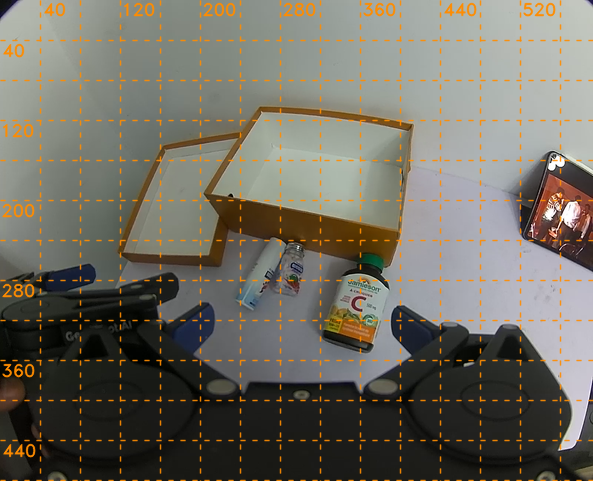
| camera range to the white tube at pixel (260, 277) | 47.7 centimeters |
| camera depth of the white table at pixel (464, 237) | 47.7 centimeters |
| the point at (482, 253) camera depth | 45.8 centimeters |
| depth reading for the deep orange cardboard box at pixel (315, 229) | 44.6 centimeters |
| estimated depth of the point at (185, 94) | 54.8 centimeters |
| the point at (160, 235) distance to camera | 57.6 centimeters |
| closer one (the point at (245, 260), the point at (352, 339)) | the point at (352, 339) |
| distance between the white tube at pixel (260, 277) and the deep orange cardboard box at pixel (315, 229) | 12.9 centimeters |
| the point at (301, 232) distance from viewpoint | 46.9 centimeters |
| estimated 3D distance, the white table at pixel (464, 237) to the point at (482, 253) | 5.2 centimeters |
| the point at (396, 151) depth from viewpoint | 53.9 centimeters |
